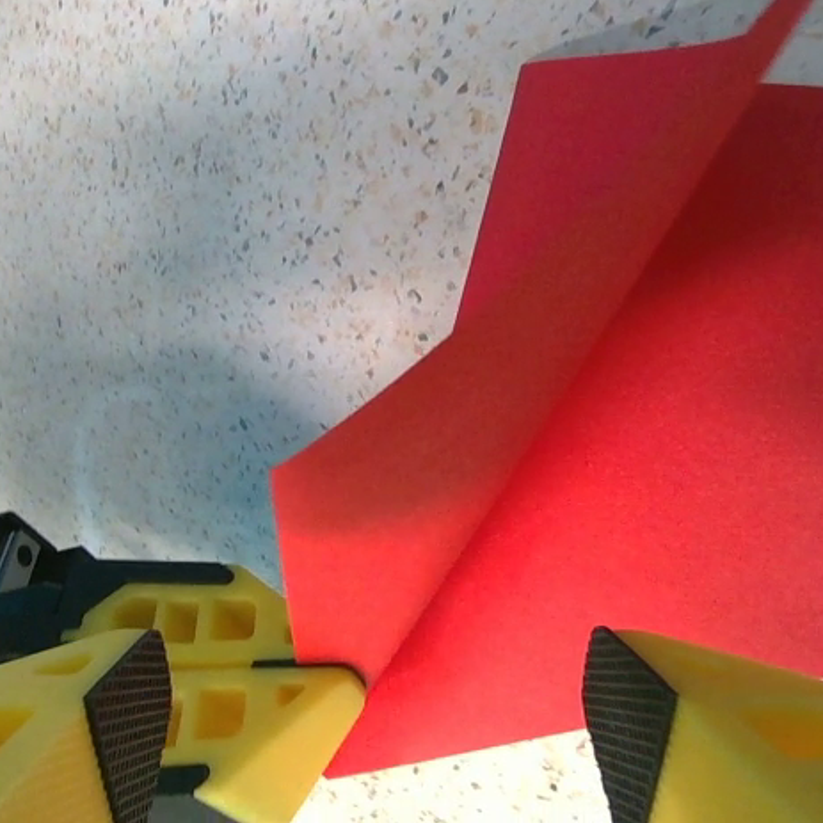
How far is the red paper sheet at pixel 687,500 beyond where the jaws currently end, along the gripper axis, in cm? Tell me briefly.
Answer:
4.7 cm ahead.
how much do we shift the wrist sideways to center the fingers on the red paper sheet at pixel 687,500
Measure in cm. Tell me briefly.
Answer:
6.2 cm right.
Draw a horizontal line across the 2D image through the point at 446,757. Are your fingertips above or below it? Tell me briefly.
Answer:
The fingertips appear above the point at 446,757 in the 2D image.
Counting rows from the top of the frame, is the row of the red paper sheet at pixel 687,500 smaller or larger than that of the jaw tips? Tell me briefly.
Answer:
The row number is smaller for the red paper sheet at pixel 687,500.
